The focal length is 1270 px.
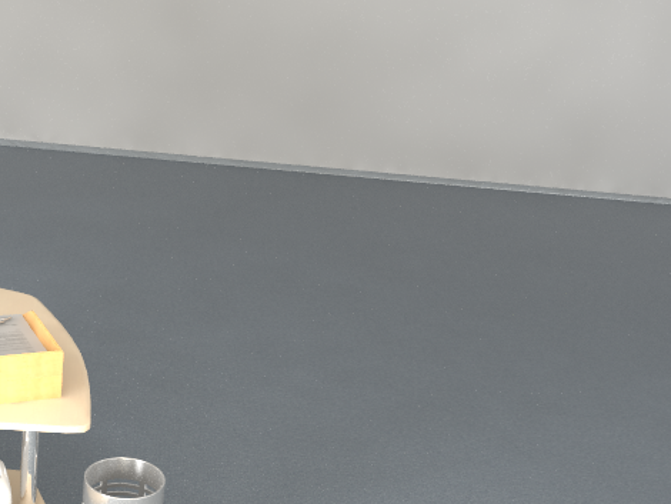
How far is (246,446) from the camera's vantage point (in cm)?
419

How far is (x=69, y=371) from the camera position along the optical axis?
291 centimetres

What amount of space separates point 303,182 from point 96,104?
4.03ft

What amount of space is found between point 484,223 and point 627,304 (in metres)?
1.12

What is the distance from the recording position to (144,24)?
6.93 metres

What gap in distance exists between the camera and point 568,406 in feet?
15.9

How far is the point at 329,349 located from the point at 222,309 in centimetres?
52

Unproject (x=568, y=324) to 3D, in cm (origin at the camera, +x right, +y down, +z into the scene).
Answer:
(103, 32, 564)

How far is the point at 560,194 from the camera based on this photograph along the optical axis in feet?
24.9

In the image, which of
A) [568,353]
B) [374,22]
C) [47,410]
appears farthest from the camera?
[374,22]

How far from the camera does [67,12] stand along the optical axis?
22.5 ft

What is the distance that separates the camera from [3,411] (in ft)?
8.80

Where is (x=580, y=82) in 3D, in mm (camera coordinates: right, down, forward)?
(1390, -962, 7391)

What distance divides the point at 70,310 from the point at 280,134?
2.51 metres

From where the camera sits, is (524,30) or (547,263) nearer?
(547,263)

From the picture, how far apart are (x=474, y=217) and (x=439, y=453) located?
109 inches

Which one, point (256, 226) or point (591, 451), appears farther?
point (256, 226)

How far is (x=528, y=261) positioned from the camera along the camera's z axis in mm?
6369

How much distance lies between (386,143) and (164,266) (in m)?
2.13

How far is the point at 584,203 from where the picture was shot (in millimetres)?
7486

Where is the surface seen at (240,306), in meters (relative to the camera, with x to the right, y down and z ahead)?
(-0.40, 0.23, 5.32)

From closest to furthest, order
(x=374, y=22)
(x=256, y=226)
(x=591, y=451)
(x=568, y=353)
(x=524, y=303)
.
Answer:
(x=591, y=451)
(x=568, y=353)
(x=524, y=303)
(x=256, y=226)
(x=374, y=22)

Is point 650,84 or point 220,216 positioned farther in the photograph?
point 650,84
